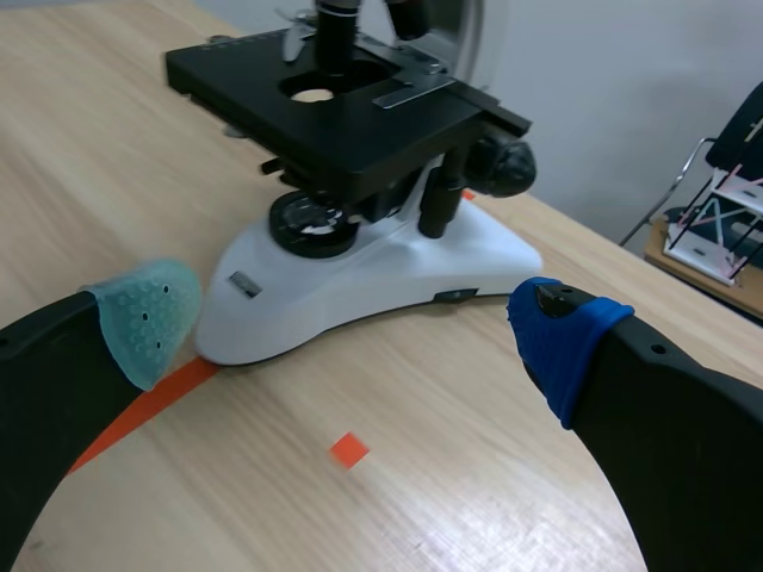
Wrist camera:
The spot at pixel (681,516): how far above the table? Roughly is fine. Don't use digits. twenty-three centimetres
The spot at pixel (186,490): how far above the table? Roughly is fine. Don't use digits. zero centimetres
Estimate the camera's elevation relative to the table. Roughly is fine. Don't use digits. thirty centimetres
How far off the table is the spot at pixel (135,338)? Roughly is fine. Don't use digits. twenty-one centimetres
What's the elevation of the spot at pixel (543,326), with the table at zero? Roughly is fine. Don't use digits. twenty-two centimetres
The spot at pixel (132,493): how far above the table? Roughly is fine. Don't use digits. zero centimetres
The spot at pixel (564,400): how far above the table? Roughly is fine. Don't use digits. twenty-two centimetres
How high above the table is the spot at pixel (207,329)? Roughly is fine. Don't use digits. three centimetres
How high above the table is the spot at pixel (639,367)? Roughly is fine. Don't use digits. twenty-four centimetres
